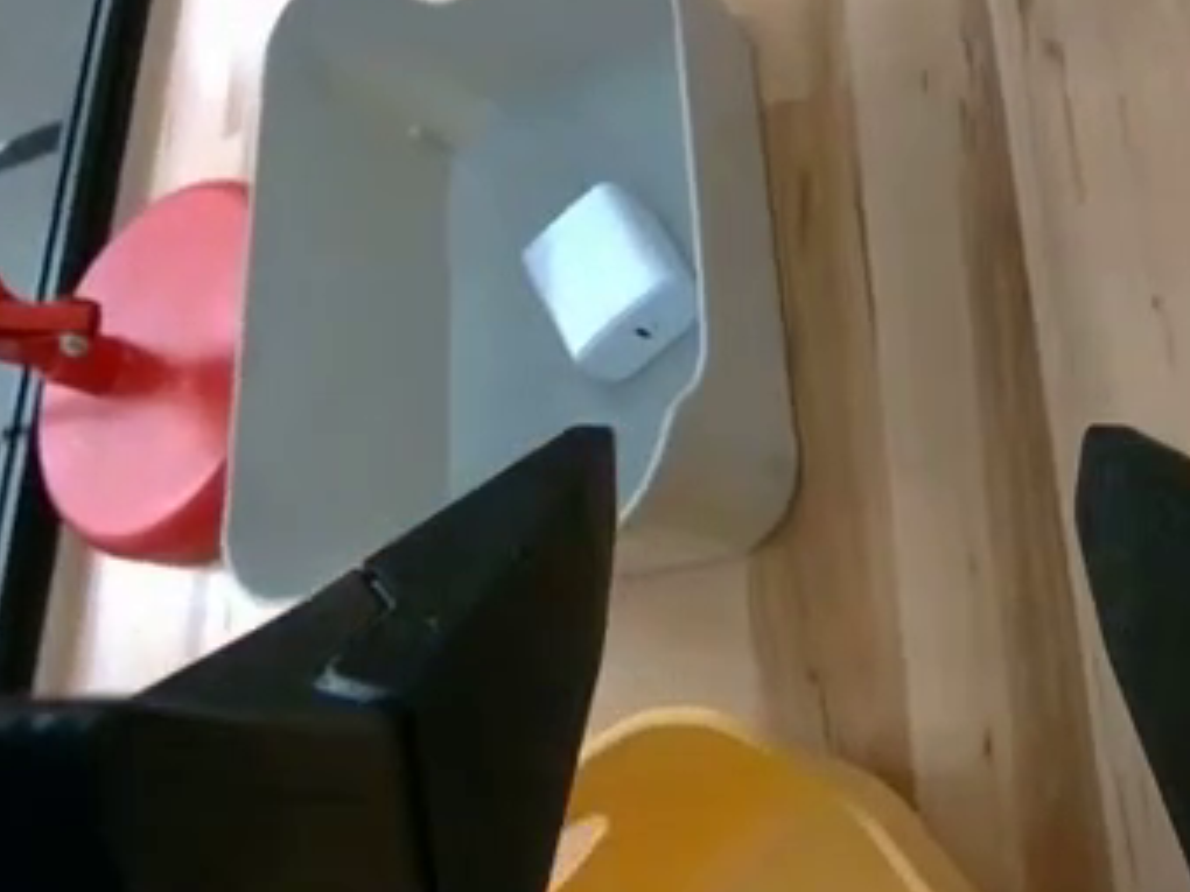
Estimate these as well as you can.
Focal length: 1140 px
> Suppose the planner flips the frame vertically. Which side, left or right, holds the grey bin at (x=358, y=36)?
Left
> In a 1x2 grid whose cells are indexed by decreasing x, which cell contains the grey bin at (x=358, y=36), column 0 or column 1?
Column 1
